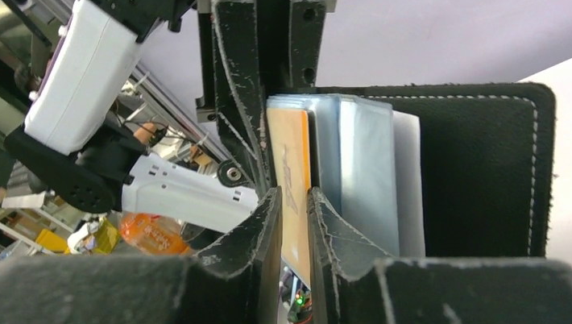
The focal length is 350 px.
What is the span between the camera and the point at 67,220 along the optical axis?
13.220 ft

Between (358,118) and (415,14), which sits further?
(415,14)

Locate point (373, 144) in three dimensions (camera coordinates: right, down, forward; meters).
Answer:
(0.032, -0.006, 0.128)

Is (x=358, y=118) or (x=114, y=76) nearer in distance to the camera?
(x=358, y=118)

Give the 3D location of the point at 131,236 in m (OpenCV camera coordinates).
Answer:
(-0.335, 0.162, 0.768)

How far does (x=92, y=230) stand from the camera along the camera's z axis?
3.275 meters

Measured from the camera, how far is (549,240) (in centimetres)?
37.7

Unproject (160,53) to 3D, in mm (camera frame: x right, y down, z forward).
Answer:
(-241, -210, 673)

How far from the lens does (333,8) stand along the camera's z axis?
0.207m

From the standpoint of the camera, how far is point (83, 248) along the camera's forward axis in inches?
126.66

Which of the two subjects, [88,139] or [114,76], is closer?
[114,76]

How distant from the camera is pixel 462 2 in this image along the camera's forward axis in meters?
0.532

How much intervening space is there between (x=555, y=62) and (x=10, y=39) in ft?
3.108

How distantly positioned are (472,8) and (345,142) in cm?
54.0

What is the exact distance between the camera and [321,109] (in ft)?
0.462

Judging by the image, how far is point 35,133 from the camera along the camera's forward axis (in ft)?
1.168

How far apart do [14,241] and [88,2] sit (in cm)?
395.9

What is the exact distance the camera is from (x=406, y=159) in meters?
0.132

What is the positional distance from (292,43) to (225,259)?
0.468 feet

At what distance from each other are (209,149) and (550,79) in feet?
2.146

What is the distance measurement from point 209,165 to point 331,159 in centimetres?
70.3

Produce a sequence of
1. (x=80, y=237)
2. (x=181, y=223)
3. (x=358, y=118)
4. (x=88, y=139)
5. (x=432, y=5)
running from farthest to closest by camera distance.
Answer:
(x=80, y=237) > (x=181, y=223) > (x=432, y=5) > (x=88, y=139) > (x=358, y=118)

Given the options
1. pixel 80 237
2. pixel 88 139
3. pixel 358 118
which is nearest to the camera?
pixel 358 118
